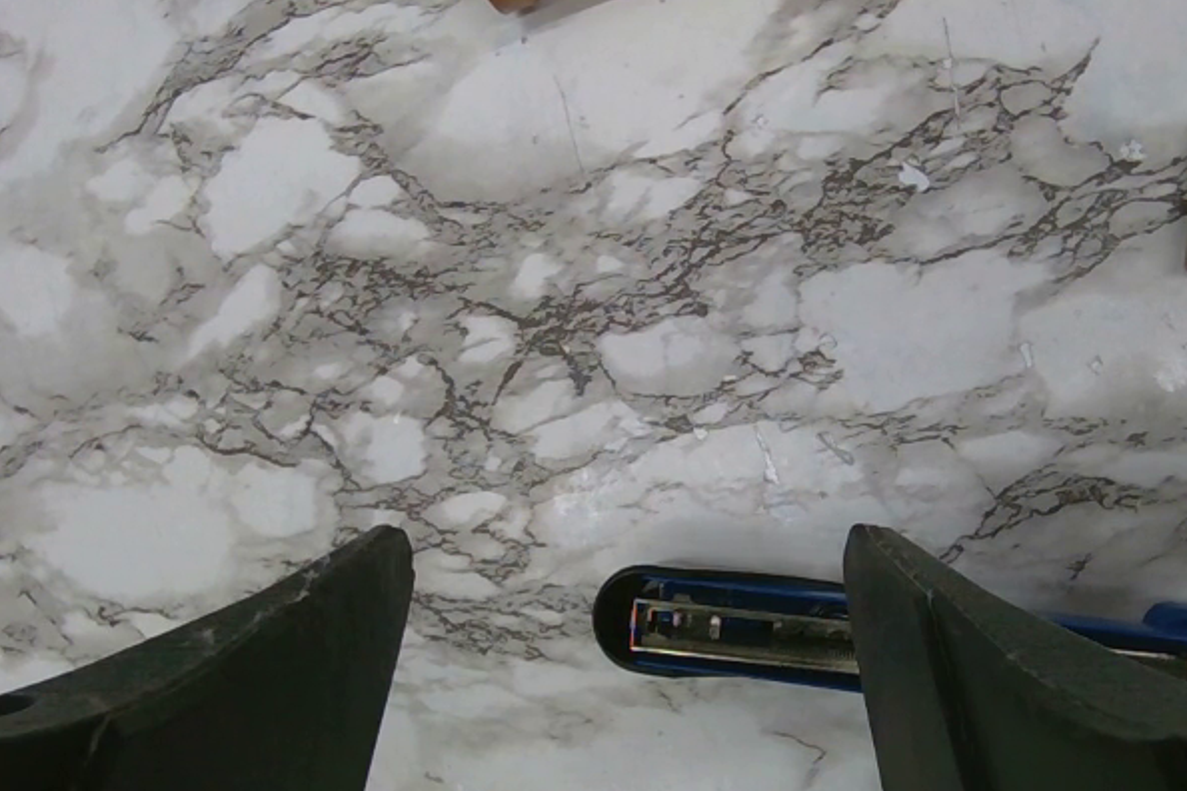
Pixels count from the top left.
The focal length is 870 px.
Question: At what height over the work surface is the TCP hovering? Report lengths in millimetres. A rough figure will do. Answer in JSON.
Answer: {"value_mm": 97}

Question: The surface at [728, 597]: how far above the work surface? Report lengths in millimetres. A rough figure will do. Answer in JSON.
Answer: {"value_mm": 25}

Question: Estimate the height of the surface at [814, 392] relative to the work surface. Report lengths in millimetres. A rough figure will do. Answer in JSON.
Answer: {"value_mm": 0}

